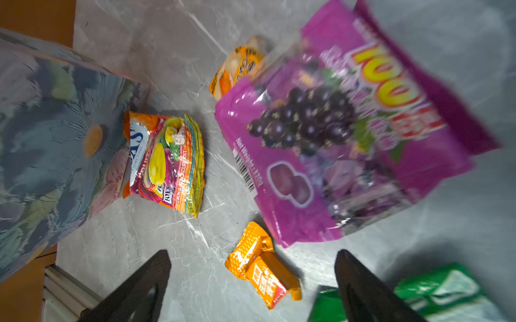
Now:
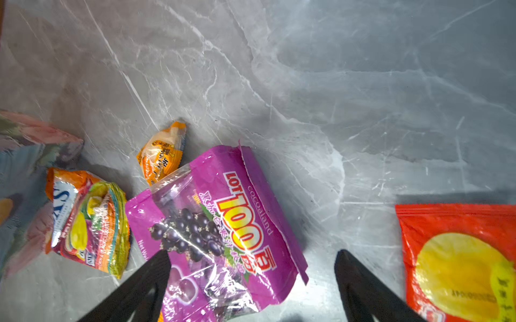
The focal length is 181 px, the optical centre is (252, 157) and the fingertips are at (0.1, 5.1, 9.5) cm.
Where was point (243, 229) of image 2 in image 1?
[393, 81]
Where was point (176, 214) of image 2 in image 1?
[280, 102]
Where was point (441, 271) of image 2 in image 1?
out of view
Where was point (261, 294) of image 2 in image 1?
[428, 168]
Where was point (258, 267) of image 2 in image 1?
[425, 126]
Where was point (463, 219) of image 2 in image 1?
out of view
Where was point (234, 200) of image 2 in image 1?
[374, 49]
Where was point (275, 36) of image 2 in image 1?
out of view
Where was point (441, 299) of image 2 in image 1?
out of view
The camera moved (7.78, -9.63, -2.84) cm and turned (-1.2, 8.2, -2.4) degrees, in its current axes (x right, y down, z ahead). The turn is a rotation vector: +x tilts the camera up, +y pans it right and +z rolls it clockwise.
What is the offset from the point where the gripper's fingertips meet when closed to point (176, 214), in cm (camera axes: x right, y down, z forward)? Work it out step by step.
Match in image 1: (280, 102)
Lens distortion: small
Without the rotation = (280, 102) rotated by (1.2, -8.2, 2.4) degrees = (256, 99)
Shift in y = 99 - 214 = -115 px
Pixels from centre = 99 - 157 = -58 px
Depth = (focal length × move down - pixels from centre × move ahead) / shift = (181 × (-9.63) - (-58) × (-2.84)) / (-115) = (-1743.03 - 164.72) / (-115) = -1907.75 / (-115) = 16.6 cm
Right of the camera ≈ -6.9 cm
Down from the camera ≈ 4.8 cm
From the fingertips = (right, down, depth) - fingertips = (-6.9, 4.8, 16.6) - (0.1, 5.1, 9.5) = (-7.0, -0.3, 7.1) cm
Between the fingers? no
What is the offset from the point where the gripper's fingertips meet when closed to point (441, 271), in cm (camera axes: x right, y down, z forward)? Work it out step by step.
Match in image 1: out of view, so can't triangulate
Depth ≈ 14.8 cm
Right of the camera ≈ 15.5 cm
Down from the camera ≈ 8.8 cm
From the fingertips = (right, down, depth) - fingertips = (15.5, 8.8, 14.8) - (0.1, 5.1, 9.5) = (15.4, 3.7, 5.3) cm
Between the fingers? no
